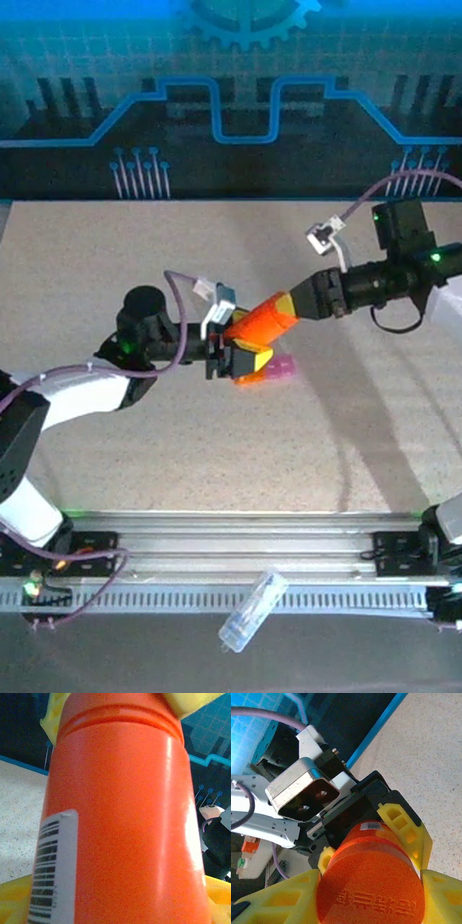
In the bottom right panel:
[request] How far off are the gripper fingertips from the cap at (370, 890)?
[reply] approx. 1.7 cm
